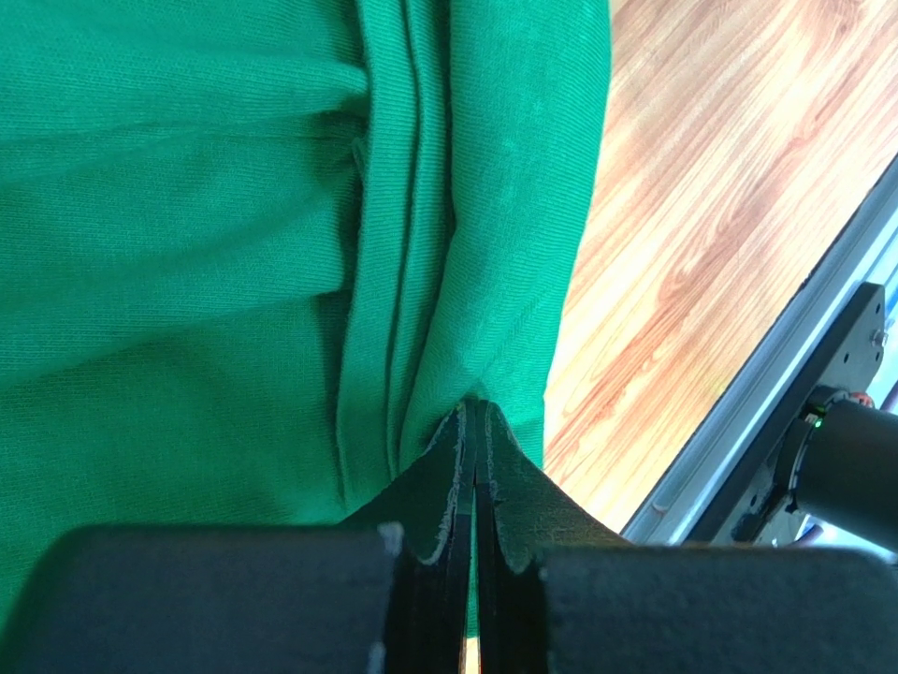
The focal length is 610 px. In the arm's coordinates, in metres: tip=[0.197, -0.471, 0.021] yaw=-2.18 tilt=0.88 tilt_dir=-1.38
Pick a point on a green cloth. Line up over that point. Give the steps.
Green cloth: pixel (124, 211)
Spot straight below the gripper: (452, 408)
Offset right in the image ≈ -0.069 m
Offset up in the image ≈ 0.053 m
Image right, in the arm's axes = (cos(yaw), sin(yaw)) = (cos(-2.18), sin(-2.18)) = (-0.572, -0.820)
Image up, in the arm's axes = (-sin(yaw), cos(yaw)) = (0.820, -0.572)
Move = offset right × image right + offset up × image up = -0.069 × (-0.572, -0.820) + 0.053 × (0.820, -0.572) = (0.083, 0.026) m
Goal = tip + move = (0.197, -0.471) + (0.083, 0.026) = (0.280, -0.445) m
Distance to move = √(0.083² + 0.026²) = 0.087 m
Already lined up (within 0.02 m)? 0.087 ≥ 0.02, so no
